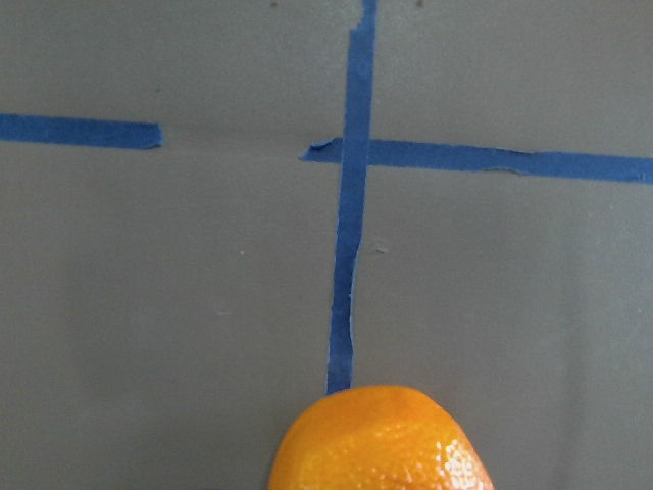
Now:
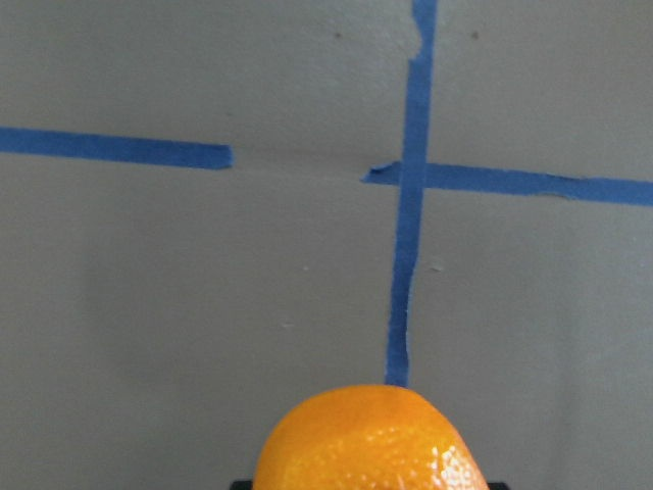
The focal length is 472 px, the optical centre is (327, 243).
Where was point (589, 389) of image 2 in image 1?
[544, 373]
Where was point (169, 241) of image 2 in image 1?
[97, 226]
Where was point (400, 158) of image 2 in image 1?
[342, 134]
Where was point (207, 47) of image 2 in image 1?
[133, 18]
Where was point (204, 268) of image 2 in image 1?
[135, 254]
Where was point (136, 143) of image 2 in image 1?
[59, 122]
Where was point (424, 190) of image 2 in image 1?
[368, 168]
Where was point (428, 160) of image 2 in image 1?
[371, 136]
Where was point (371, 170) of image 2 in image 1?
[311, 148]
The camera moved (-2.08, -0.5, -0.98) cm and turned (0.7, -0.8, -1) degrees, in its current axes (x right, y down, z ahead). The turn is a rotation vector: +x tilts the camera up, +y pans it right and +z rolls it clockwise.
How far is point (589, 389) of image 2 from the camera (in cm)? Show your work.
Same point in image 1: (544, 373)
Lens distortion: small
Without the rotation = (544, 373) rotated by (-0.7, 0.8, 1) degrees = (550, 384)
Shift in x = 550 - 589 = -39 px
Pixels from centre = 550 - 327 = 223 px
Depth = (focal length * move right - pixels from centre * move ahead) / shift = (472 * (-2.08) - 223 * (-0.98)) / (-39) = (-981.76 - (-218.54)) / (-39) = -763.22 / (-39) = 19.6 cm
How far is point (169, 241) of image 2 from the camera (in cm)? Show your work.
Same point in image 1: (97, 226)
Lens distortion: small
Without the rotation = (97, 226) rotated by (-0.7, 0.8, 1) degrees = (105, 228)
Shift in x = 105 - 169 = -64 px
Pixels from centre = 105 - 327 = -222 px
Depth = (focal length * move right - pixels from centre * move ahead) / shift = (472 * (-2.08) - (-222) * (-0.98)) / (-64) = (-981.76 - 217.56) / (-64) = -1199.32 / (-64) = 18.7 cm
